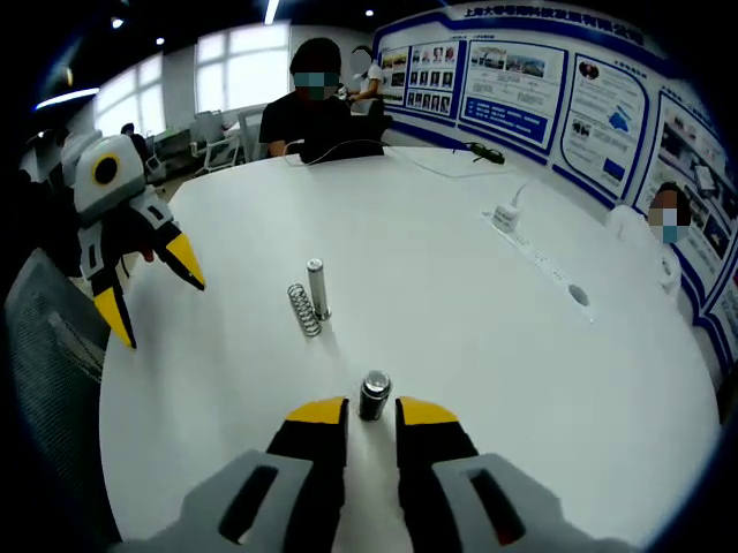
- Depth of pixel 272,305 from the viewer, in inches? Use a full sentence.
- Pixel 272,305 sits 8.3 in from the camera.
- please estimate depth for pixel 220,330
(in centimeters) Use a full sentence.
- The distance from the camera to pixel 220,330 is 18.5 cm.
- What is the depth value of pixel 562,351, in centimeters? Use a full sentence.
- The depth of pixel 562,351 is 18.8 cm.
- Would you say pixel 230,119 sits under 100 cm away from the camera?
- No.
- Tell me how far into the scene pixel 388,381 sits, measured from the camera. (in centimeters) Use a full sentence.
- Pixel 388,381 appears at a camera distance of 11.1 cm.
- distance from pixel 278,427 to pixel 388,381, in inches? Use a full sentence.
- Going straight from pixel 278,427 to pixel 388,381 covers 3.5 in.
